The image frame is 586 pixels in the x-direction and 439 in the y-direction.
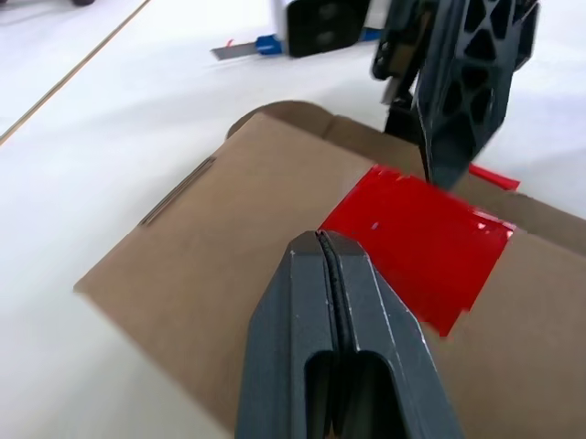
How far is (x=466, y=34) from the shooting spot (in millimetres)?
116

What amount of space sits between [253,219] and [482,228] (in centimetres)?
6.8

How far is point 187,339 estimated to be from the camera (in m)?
0.09

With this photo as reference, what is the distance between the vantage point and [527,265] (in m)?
0.10

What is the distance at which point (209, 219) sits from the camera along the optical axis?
0.387ft

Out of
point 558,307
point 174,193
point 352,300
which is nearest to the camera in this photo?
point 352,300

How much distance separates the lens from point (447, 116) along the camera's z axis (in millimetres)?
124

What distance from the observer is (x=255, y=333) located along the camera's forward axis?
62 millimetres

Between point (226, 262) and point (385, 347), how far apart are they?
6.1 centimetres

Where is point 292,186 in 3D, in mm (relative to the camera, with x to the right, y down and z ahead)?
(0, -12, 123)

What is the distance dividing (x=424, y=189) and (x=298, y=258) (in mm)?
59

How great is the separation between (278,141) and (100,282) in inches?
3.04

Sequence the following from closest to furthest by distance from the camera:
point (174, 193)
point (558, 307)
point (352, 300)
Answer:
point (352, 300)
point (558, 307)
point (174, 193)

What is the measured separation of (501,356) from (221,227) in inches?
3.33

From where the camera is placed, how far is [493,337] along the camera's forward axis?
0.09m

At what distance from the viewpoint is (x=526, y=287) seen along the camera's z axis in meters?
0.09

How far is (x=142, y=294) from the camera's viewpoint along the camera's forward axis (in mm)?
102

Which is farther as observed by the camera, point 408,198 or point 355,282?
point 408,198

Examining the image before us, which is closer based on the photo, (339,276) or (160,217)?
(339,276)

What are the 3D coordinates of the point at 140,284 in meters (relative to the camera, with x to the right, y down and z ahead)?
(-0.044, 0.019, 0.104)

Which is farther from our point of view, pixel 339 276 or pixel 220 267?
pixel 220 267

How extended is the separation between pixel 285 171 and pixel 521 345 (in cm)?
8.6

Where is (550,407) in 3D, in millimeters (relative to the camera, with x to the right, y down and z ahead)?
(58, 42, 80)
